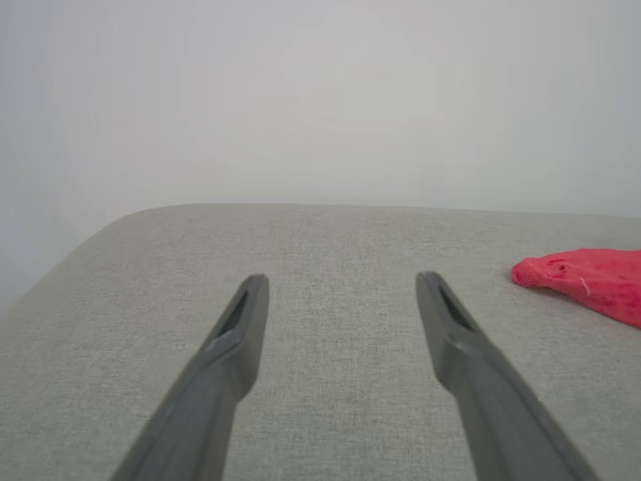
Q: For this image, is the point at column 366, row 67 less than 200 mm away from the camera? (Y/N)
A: N
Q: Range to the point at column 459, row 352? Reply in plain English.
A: From the lens, the point at column 459, row 352 is about 78 mm away.
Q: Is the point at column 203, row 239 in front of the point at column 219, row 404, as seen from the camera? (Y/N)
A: N
